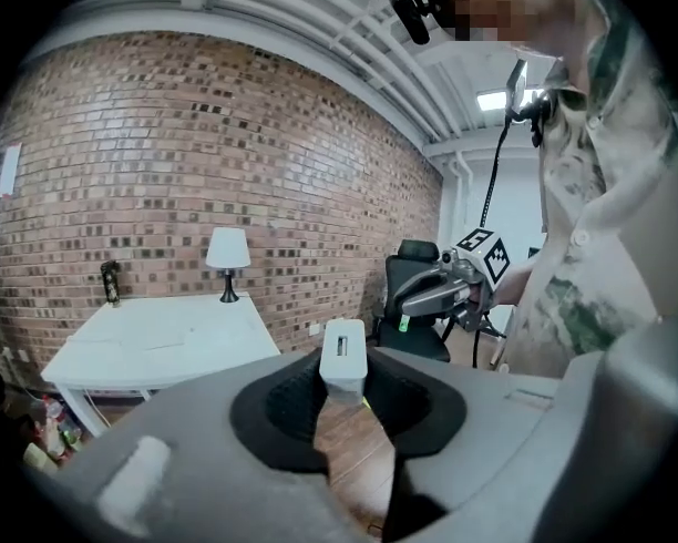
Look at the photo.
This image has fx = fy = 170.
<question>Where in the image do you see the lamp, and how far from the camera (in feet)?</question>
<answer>(229, 256), 2.1 ft</answer>
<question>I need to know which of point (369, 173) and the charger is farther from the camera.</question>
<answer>point (369, 173)</answer>
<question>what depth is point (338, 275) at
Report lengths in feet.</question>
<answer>4.3</answer>
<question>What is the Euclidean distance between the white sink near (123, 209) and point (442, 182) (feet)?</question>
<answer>no white sink visible</answer>
